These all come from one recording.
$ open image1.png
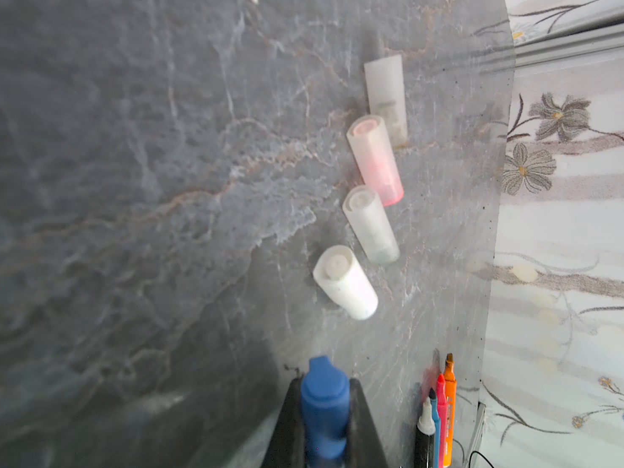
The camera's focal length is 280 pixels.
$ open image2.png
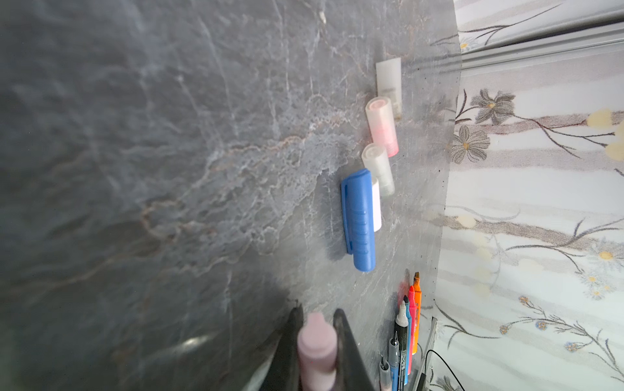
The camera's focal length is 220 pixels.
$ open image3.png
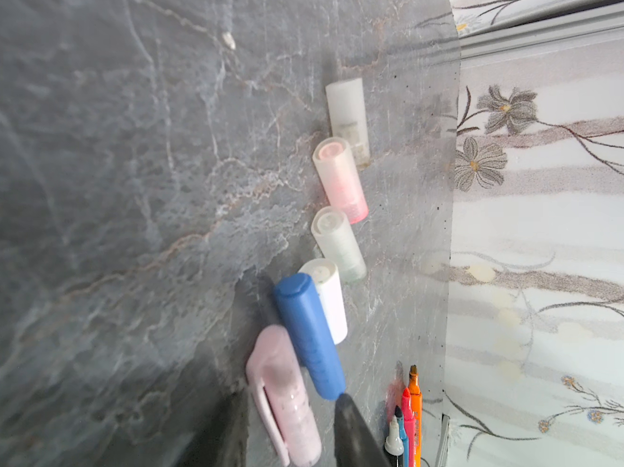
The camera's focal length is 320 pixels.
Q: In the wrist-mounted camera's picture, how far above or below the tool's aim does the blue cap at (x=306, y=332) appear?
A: 11 mm up
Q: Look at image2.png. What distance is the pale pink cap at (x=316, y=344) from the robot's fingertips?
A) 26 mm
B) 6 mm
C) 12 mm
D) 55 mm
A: A
